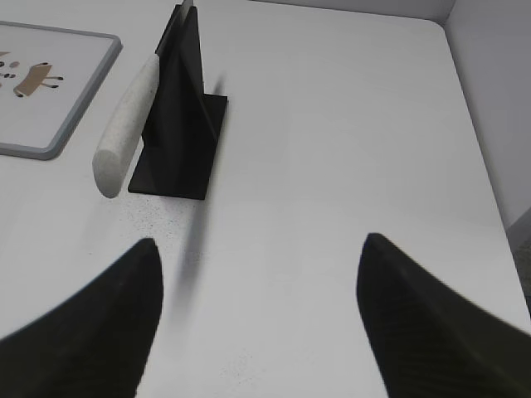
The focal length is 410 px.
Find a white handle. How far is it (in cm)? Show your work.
Pixel: (120, 138)
Endpoints: (111, 118), (142, 129)
Size in pixels = √((142 − 111)² + (129 − 118)²) = 33 px
Actual size ≈ 2.1 cm
Depth = focal length × actual size / size in pixels = 410 × 2.1 / 33 = 26.1 cm
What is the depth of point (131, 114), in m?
0.276
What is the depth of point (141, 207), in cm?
40.2
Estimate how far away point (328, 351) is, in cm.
33.0
